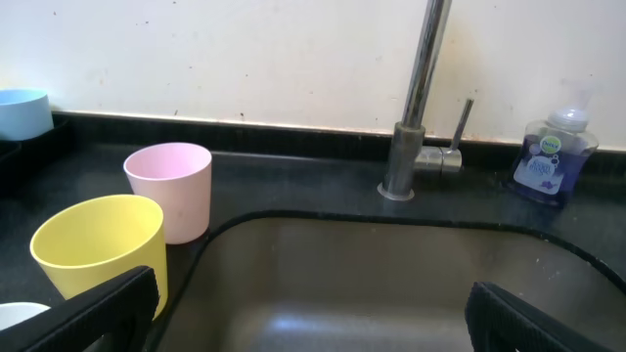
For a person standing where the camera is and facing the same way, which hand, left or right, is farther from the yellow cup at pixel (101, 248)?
right
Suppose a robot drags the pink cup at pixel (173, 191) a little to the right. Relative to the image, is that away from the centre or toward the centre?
toward the centre
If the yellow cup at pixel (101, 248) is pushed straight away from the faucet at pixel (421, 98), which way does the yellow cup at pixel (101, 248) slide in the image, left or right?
left
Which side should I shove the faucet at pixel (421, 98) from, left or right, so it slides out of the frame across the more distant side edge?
right
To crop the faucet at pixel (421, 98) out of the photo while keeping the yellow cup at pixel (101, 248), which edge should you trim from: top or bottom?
top
